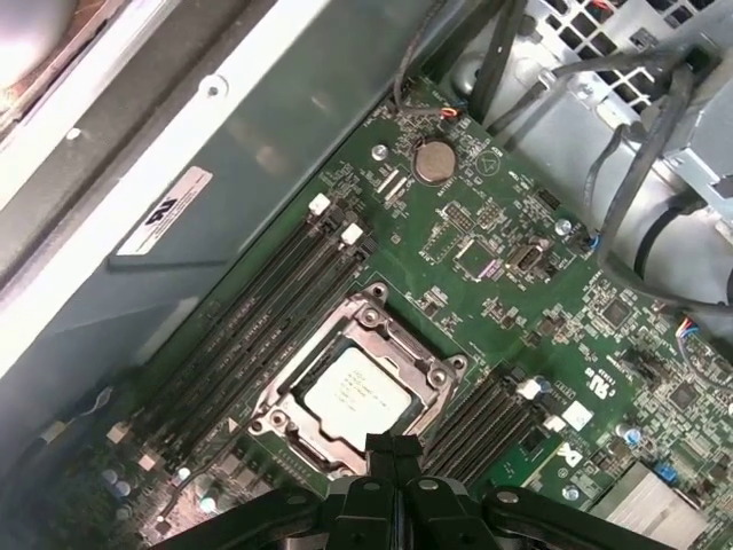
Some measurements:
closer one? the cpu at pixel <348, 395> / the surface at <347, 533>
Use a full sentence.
Between the cpu at pixel <348, 395> and the surface at <347, 533>, the one more in the foreground is the surface at <347, 533>.
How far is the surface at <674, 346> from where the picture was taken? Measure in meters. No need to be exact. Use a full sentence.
Measured from the camera, the surface at <674, 346> is 0.24 meters away.
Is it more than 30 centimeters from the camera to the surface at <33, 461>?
nope
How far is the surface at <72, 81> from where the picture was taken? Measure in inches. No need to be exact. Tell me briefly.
The depth of the surface at <72, 81> is 10 inches.
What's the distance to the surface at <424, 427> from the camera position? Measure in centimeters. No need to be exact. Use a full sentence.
The range from the camera to the surface at <424, 427> is 24 centimeters.
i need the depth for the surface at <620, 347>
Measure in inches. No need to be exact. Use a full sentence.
The range from the camera to the surface at <620, 347> is 9 inches.
